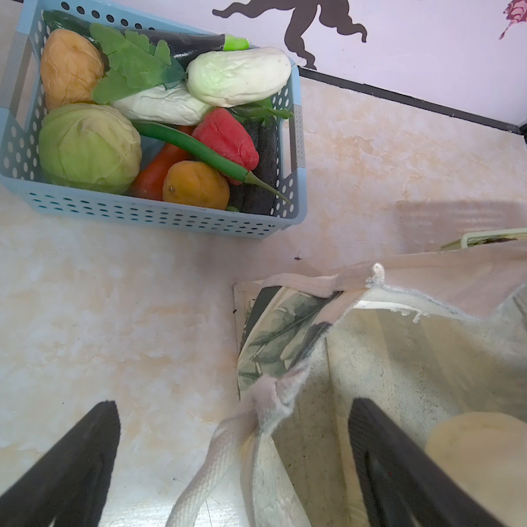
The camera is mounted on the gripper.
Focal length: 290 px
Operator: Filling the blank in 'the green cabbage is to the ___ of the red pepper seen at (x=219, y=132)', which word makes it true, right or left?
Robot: Left
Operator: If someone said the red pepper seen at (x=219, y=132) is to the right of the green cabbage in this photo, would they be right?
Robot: Yes
